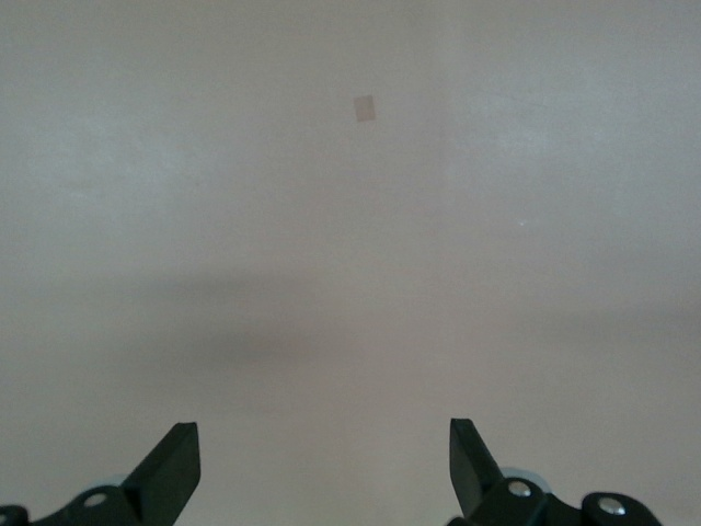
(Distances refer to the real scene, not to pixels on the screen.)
[request] Next, the distance between the spot at x=586, y=73 and the spot at x=375, y=258. Round it.
[reply] about 13 inches
[request] What's the straight distance from the spot at x=464, y=378 over to the spot at x=30, y=470? Round it.
[reply] about 26 inches
[request] how far away is the spot at x=412, y=390 from the camera in this shot
Round it.
[reply] about 23 inches
[request] how far away is the spot at x=412, y=390 from the spot at x=399, y=110
Round it.
[reply] about 14 inches
